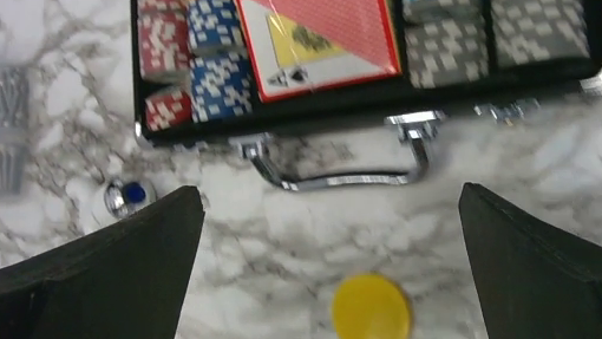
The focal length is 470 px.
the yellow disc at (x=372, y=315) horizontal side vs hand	right
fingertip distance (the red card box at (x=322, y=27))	0.140 m
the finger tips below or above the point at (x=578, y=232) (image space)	above
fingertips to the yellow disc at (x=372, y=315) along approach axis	0.014 m
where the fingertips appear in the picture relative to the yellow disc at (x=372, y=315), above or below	above
